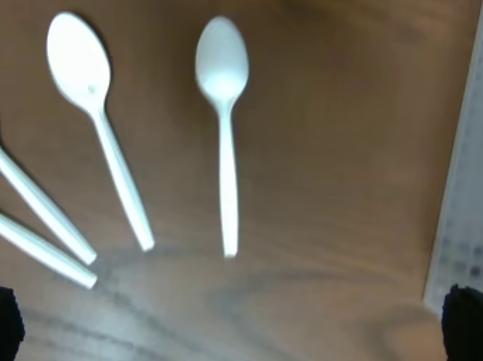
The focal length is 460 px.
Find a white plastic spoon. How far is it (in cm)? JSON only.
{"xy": [220, 58], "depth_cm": 32.4}
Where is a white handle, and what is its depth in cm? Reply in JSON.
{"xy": [16, 234], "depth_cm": 30.8}
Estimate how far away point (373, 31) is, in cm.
34.0
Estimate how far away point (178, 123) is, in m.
0.324
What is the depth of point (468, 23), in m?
0.347
